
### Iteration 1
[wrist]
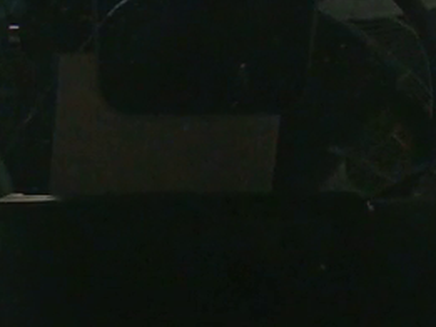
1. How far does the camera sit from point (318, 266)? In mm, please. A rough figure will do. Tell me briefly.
Roughly 77mm.

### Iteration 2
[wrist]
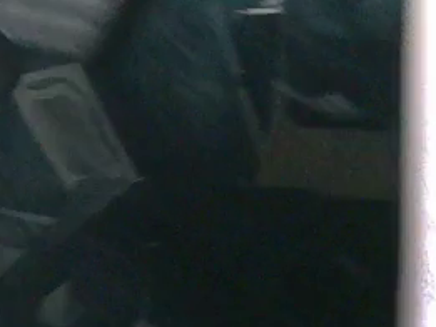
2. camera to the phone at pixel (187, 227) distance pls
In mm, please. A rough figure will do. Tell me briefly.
It's about 319mm away.
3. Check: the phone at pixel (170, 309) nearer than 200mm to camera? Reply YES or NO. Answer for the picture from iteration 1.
YES

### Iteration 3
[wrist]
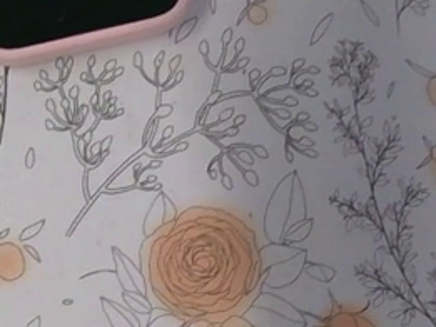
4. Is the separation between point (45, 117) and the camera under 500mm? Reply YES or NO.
YES

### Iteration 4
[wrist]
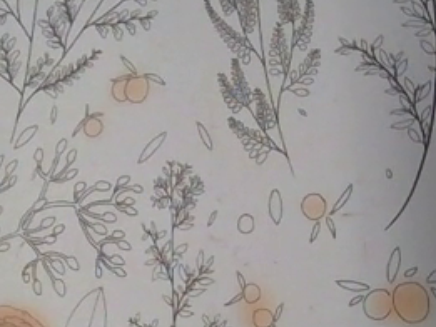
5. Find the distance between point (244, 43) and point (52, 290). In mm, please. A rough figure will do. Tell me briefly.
Looks like 108mm.
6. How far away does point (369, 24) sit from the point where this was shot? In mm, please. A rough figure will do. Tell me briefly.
Close to 241mm.
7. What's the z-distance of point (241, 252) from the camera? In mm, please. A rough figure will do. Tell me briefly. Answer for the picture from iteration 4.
Maybe 237mm.
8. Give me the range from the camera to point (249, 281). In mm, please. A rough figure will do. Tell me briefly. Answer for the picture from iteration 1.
77mm, roughly.

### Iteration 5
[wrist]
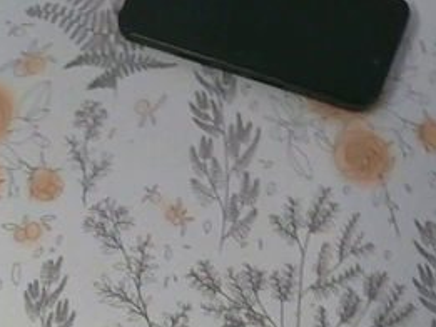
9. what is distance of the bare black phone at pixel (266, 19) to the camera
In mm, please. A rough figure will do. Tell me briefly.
Its depth is about 394mm.
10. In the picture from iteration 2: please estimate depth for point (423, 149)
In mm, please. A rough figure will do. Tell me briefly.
Close to 410mm.

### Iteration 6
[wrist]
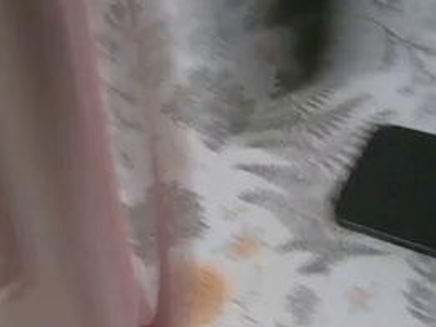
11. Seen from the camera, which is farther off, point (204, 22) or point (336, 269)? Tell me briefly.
Point (204, 22) is deeper.
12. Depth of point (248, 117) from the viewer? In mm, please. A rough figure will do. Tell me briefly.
It's roughly 468mm from the lens.
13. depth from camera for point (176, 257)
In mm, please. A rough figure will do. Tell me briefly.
I'd estimate 422mm.
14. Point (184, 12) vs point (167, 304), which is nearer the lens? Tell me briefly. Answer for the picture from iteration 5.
It's point (167, 304).
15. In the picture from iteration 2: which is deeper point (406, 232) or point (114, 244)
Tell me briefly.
Farther: point (406, 232)
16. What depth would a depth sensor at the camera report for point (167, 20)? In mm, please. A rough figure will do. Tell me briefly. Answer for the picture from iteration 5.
It's 396mm away.
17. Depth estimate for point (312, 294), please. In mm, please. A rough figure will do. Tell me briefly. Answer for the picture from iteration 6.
Roughly 386mm from the viewpoint.
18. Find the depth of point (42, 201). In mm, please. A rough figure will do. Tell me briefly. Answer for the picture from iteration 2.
Roughly 290mm.
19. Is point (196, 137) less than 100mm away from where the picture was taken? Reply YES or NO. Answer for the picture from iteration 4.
NO
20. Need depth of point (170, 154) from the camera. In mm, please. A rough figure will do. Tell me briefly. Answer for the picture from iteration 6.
About 467mm from the camera.
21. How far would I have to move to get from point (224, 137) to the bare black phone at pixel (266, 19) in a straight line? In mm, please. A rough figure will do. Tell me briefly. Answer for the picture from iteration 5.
Close to 70mm.
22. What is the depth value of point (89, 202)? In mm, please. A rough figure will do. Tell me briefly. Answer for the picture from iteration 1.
74mm.
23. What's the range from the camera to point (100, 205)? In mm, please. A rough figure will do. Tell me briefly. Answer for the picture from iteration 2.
It's 301mm away.
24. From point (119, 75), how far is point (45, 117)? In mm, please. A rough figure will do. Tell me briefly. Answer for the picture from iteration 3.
I get 29mm.
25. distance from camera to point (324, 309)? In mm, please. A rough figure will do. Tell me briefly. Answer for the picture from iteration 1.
Depth: 78mm.
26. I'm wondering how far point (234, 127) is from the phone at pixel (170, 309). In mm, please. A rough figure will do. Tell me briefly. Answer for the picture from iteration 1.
Roughly 21mm.
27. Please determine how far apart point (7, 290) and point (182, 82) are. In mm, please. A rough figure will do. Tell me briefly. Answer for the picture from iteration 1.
28mm or so.
